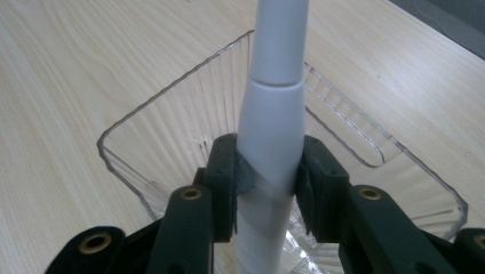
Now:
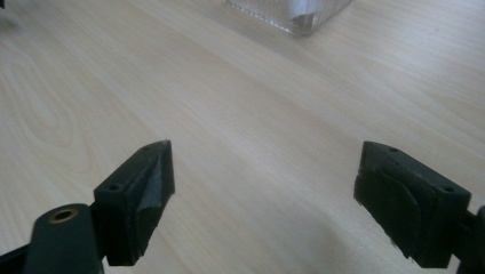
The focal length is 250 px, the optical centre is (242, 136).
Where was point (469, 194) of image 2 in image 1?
on the gripper
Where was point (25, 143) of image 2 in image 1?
out of view
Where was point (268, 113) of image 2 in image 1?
out of view
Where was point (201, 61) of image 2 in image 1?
out of view
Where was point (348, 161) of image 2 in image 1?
out of view
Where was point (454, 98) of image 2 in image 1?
out of view
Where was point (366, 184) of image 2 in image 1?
on the gripper
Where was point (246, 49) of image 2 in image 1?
out of view
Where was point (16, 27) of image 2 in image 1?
out of view
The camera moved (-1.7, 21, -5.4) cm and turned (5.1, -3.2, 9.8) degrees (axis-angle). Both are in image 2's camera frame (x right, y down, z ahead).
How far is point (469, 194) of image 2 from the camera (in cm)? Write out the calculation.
In image 1: it moves with the camera, so can't triangulate
Depth ≈ 6.2 cm
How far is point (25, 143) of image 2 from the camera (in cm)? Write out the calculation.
In image 1: out of view, so can't triangulate
Depth ≈ 17.8 cm
